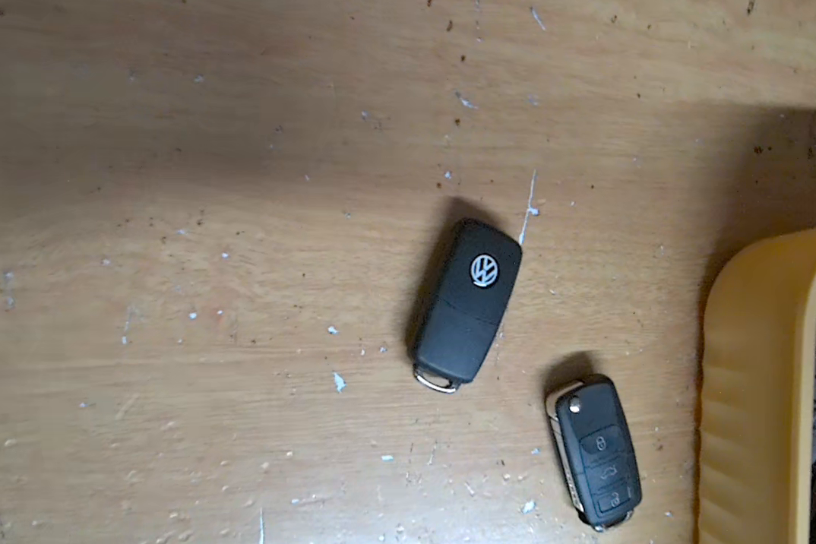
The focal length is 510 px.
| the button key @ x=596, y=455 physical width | 4 cm |
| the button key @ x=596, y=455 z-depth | 23 cm |
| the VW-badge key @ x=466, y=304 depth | 21 cm |
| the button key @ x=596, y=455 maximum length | 7 cm |
